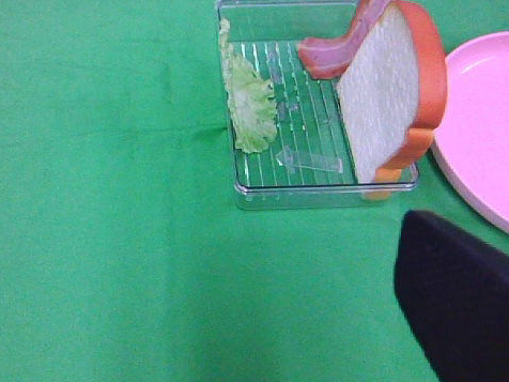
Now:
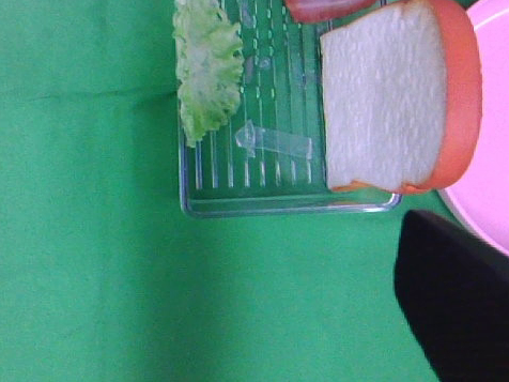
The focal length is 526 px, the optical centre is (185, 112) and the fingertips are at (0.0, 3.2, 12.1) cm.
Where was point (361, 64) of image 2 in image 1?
[365, 80]
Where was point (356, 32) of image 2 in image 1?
[357, 61]
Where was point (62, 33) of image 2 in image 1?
[138, 92]
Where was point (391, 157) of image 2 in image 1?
[395, 121]
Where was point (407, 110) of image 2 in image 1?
[396, 78]
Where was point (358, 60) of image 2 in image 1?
[362, 79]
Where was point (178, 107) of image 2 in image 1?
[228, 129]
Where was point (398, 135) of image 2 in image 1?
[395, 101]
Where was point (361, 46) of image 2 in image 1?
[362, 67]
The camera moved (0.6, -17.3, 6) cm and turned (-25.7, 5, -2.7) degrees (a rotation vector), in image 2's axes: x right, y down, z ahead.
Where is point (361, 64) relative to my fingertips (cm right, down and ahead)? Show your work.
Match in image 1: (365, 80)
Lens distortion: small
Without the rotation = (365, 80) rotated by (25.7, -5, 2.7) degrees = (343, -168)
Shift in y = -168 - 64 = -232 px
Pixels from centre = -168 - 112 = -280 px
Depth = (focal length * move down - pixels from centre * move ahead) / shift = (526 * (-17.3) - (-280) * 6) / (-232) = (-9099.8 - (-1680)) / (-232) = -7419.8 / (-232) = 32.0 cm
Right of the camera = (x - centre x) * depth / focal length = (361 - 185) * 32.0 / 526 = 10.7 cm
Down from the camera = (y - centre y) * depth / focal length = (64 - 112) * 32.0 / 526 = -2.9 cm
From the fingertips = (right, down, depth) - fingertips = (10.7, -2.9, 32.0) - (0.0, 3.2, 12.1) = (10.7, -6.1, 19.9) cm
If I closed now, would that point be between the fingertips? no
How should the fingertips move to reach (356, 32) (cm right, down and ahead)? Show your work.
Match in image 1: (357, 61)
Lens distortion: small
Without the rotation = (357, 61) rotated by (25.7, -5, 2.7) degrees = (338, -193)
Shift in y = -193 - 32 = -225 px
Pixels from centre = -193 - 112 = -305 px
Depth = (focal length * move down - pixels from centre * move ahead) / shift = (526 * (-17.3) - (-305) * 6) / (-225) = (-9099.8 - (-1830)) / (-225) = -7269.8 / (-225) = 32.3 cm
Right of the camera = (x - centre x) * depth / focal length = (356 - 185) * 32.3 / 526 = 10.5 cm
Down from the camera = (y - centre y) * depth / focal length = (32 - 112) * 32.3 / 526 = -4.9 cm
From the fingertips = (right, down, depth) - fingertips = (10.5, -4.9, 32.3) - (0.0, 3.2, 12.1) = (10.5, -8.1, 20.2) cm
If I closed now, would that point be between the fingertips? no
